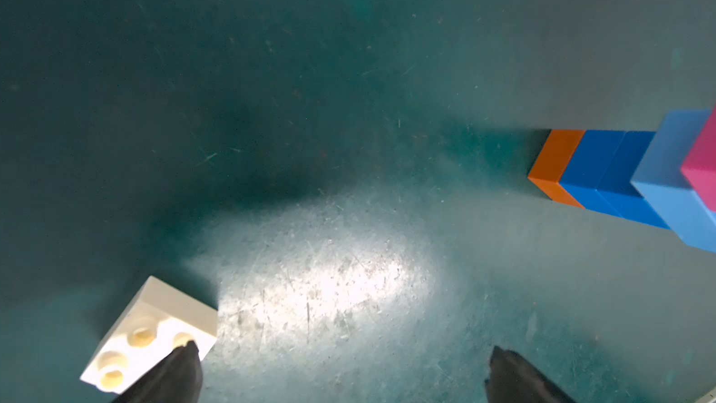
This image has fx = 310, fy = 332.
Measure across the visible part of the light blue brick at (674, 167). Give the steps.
Physical span ≈ 5.6 cm
Opposite edges: (663, 120), (695, 247)
Span in the image = √((695 - 663)² + (247 - 120)²) = 131 px
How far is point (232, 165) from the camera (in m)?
0.124
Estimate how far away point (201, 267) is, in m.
0.127
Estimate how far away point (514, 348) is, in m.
0.204
